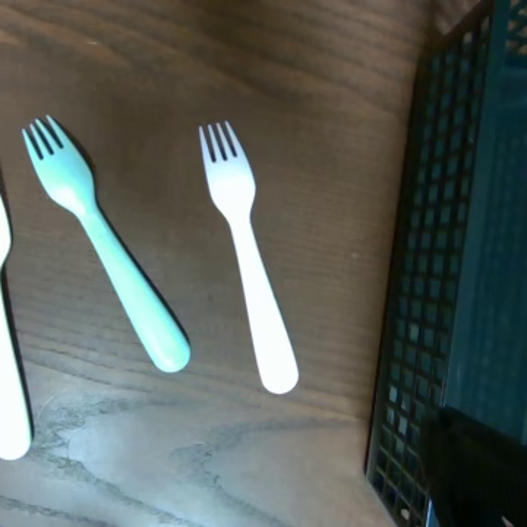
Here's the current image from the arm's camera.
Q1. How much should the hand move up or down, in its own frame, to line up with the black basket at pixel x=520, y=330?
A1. 9.0 centimeters down.

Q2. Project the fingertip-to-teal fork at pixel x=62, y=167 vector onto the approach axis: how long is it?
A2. About 18.1 centimeters.

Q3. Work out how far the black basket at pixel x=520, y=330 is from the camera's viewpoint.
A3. About 28.8 centimeters.

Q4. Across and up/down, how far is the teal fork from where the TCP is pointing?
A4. 7.1 centimeters left / 0.7 centimeters up.

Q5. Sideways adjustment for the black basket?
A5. 20.0 centimeters right.

